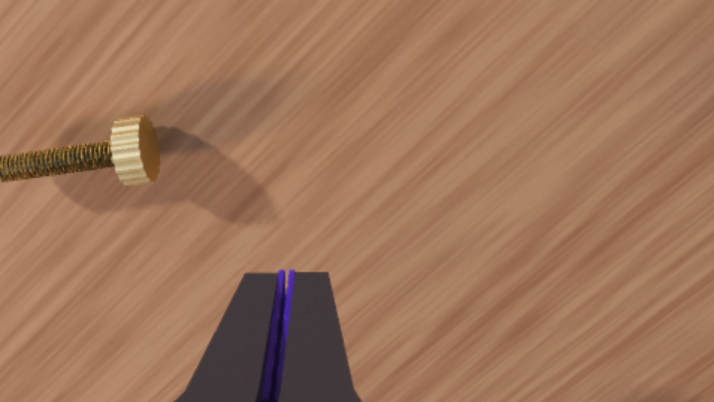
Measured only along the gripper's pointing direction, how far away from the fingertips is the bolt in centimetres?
The fingertips would draw even with the bolt after a forward move of 2.7 cm.
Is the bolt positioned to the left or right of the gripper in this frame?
With respect to the fingers, the bolt is located on the left.
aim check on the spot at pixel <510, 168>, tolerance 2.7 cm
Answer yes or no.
No
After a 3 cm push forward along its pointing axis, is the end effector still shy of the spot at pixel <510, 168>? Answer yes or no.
Yes
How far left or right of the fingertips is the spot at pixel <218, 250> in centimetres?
To line the gripper up with the spot at pixel <218, 250>, it needs to move 1.9 cm left.
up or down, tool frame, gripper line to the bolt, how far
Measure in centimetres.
The up/down move of the end effector in its own frame that lines it up with the bolt is 1.9 cm up.
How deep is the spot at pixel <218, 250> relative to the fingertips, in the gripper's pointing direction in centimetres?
In the gripper's forward direction, the gap from the tips to the spot at pixel <218, 250> measures 4.1 cm.
